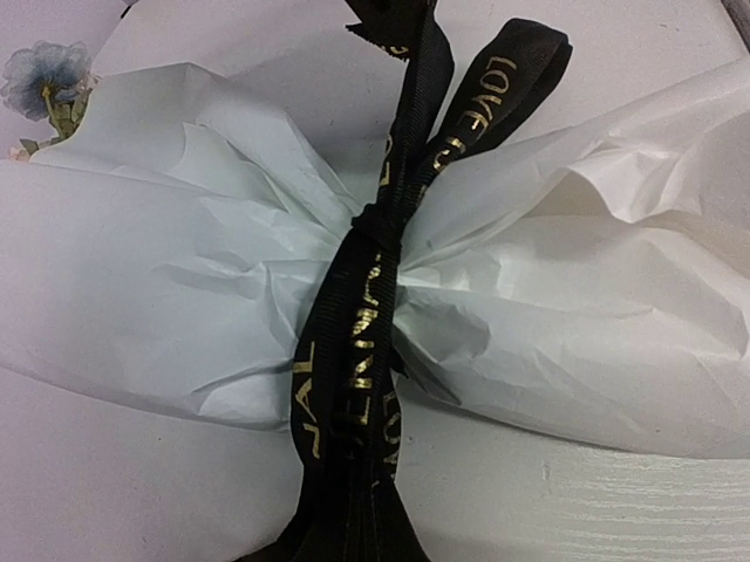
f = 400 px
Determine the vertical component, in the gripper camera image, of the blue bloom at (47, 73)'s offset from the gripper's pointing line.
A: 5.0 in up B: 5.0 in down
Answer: A
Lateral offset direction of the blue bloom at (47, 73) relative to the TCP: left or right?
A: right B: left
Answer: B
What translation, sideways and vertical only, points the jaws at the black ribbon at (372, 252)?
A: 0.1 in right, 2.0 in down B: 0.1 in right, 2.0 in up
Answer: B
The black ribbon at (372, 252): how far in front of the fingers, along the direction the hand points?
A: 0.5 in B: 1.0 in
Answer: B
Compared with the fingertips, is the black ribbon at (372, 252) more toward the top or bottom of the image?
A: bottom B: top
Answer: B
